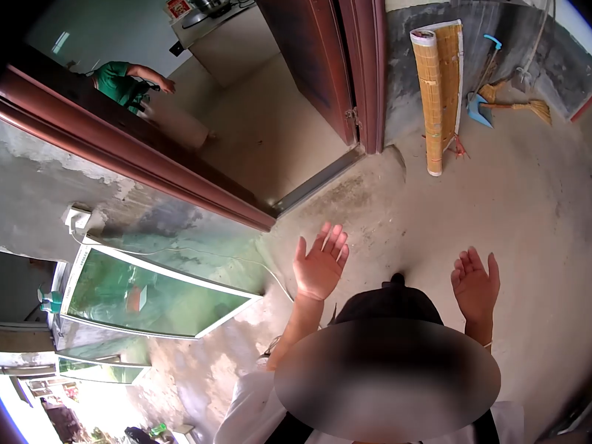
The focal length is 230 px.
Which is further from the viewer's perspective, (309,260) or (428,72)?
(428,72)

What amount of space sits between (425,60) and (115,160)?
1.11m

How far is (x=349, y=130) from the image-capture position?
1.34 metres

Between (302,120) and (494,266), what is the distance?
1.57 m

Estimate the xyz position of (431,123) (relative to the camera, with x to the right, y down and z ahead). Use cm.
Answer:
(67.0, -51.4, 92.9)

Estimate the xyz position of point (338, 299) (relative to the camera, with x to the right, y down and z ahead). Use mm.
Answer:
(288, 526, 1475)

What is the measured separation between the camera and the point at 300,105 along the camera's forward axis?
1588 mm

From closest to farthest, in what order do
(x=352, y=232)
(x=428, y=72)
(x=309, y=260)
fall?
(x=309, y=260) < (x=428, y=72) < (x=352, y=232)

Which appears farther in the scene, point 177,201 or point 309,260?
point 177,201

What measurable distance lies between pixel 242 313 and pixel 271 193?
887mm

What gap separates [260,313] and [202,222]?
2.687 feet

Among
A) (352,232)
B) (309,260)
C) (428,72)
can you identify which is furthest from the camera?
(352,232)

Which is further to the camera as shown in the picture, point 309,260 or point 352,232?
point 352,232

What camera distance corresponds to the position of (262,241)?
1548 millimetres

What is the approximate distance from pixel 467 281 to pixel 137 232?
1089mm

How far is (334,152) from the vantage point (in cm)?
148.3

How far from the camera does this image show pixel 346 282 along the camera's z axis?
1.42m

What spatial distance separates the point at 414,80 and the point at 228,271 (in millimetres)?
1724

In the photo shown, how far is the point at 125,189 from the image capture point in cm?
59.1

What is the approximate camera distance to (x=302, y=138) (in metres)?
1.59

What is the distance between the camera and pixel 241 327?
1.55 m

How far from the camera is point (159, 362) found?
5.772ft

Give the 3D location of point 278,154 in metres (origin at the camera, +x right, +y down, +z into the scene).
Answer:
(-0.136, -0.508, 1.656)
